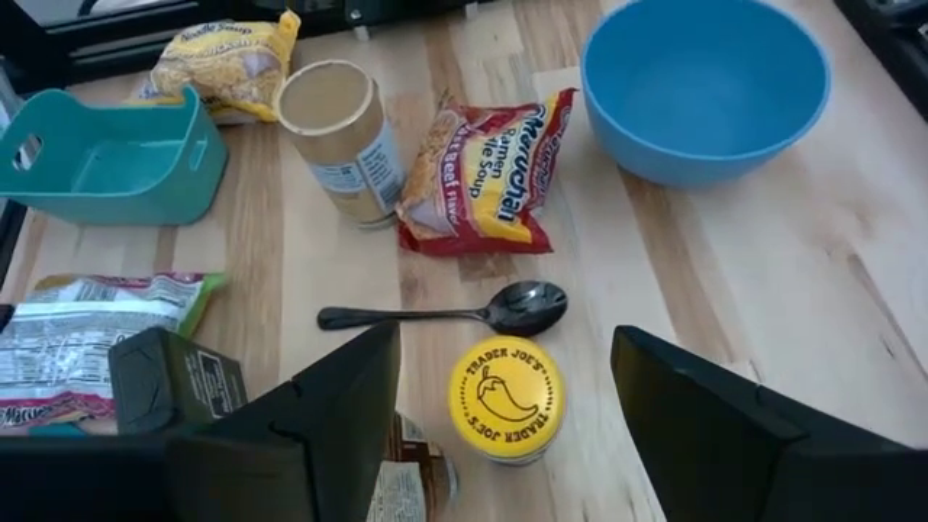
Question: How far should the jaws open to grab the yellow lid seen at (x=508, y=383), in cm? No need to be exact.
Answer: Around 5 centimetres across.

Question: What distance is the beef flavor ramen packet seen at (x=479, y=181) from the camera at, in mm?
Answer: I'd say 305 millimetres.

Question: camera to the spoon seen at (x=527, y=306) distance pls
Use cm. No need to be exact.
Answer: It's about 30 centimetres away.

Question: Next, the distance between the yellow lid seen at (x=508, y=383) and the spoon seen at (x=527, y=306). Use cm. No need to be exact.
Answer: roughly 11 centimetres

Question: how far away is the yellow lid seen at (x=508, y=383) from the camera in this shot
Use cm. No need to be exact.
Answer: Roughly 19 centimetres from the viewpoint.

